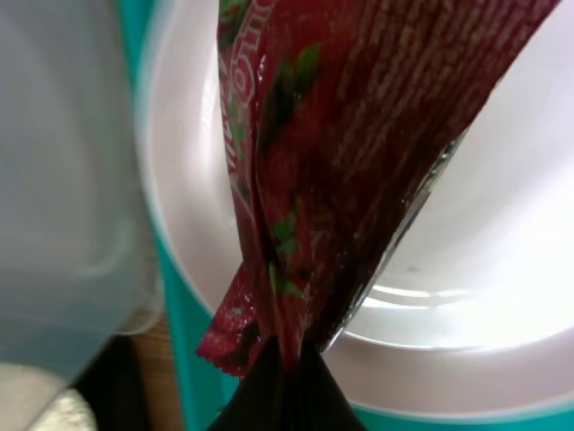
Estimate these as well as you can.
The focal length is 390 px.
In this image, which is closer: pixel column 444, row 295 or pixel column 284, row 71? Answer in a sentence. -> When pixel column 444, row 295 and pixel column 284, row 71 are compared by distance to the camera, the closer is pixel column 284, row 71.
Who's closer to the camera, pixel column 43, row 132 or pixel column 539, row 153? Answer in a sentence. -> Of pixel column 43, row 132 and pixel column 539, row 153, nearest the camera position is pixel column 539, row 153.
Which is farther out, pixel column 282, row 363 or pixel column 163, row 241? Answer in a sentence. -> Between pixel column 282, row 363 and pixel column 163, row 241, the greater distance from the camera belongs to pixel column 163, row 241.
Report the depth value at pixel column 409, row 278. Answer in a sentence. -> The range from the camera to pixel column 409, row 278 is 14.6 cm.
